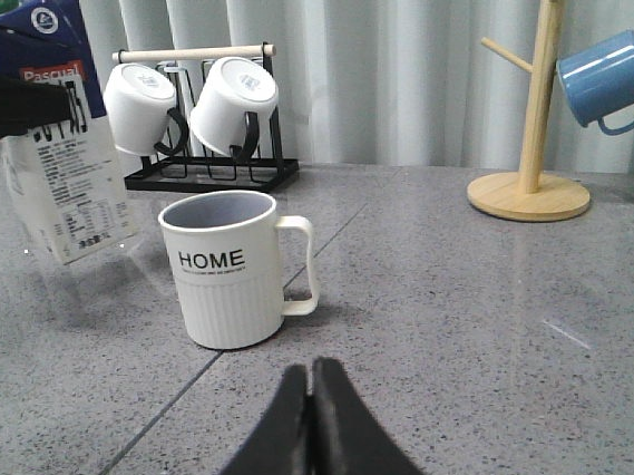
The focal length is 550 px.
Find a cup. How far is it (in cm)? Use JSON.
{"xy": [227, 272], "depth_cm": 36.8}
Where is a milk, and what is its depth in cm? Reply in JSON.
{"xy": [56, 190], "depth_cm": 42.3}
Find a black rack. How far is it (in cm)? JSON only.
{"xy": [206, 173], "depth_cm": 79.4}
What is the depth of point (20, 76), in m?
0.376
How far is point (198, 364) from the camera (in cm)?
38.6
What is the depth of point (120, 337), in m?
0.425
